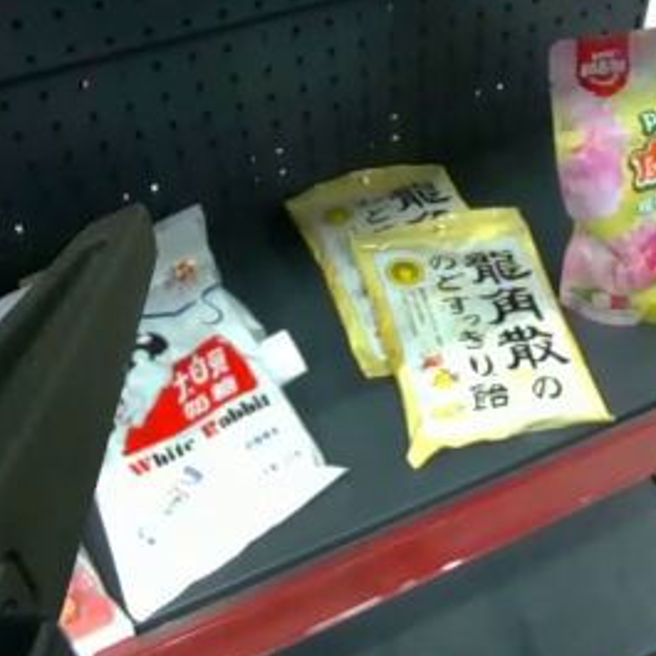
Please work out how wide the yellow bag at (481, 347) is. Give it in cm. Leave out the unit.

12.1

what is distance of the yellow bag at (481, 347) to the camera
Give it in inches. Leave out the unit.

20.9

